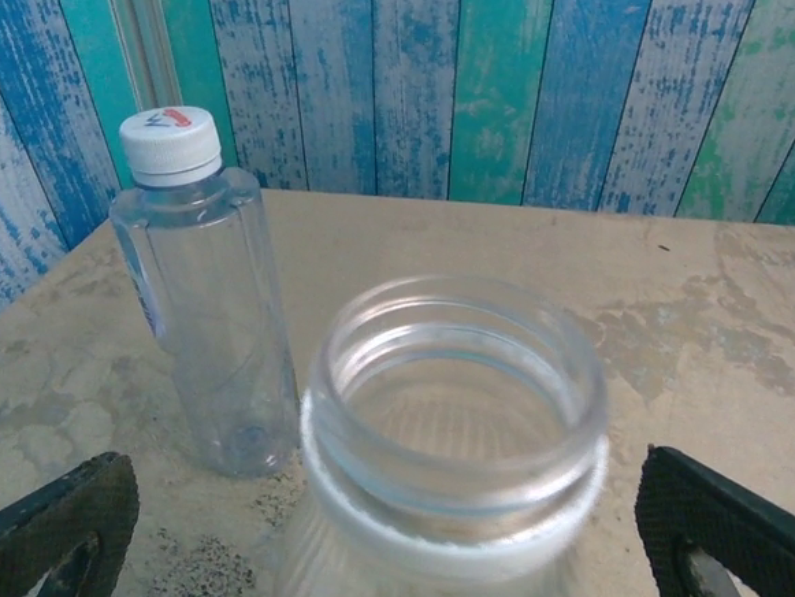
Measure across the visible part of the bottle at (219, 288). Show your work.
Actual size ≈ 5.4 cm
Edge pixels: (145, 313), (274, 270)
Apparent size = √((274 - 145)² + (313 - 270)²) = 136 px
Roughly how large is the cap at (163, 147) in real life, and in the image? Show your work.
Actual size ≈ 3.1 cm
Edge pixels: (126, 157), (217, 134)
Apparent size = √((217 - 126)² + (157 - 134)²) = 94 px
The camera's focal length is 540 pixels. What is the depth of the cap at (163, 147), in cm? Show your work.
Depth = focal length × actual size / apparent size = 540 × 3.1 / 94 = 17.8 cm
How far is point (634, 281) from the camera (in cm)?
41.9
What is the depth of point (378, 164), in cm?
58.9
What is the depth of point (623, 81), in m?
0.495
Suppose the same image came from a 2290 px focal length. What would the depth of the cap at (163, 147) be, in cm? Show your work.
Depth = focal length × actual size / apparent size = 2290 × 3.1 / 94 = 75.5 cm
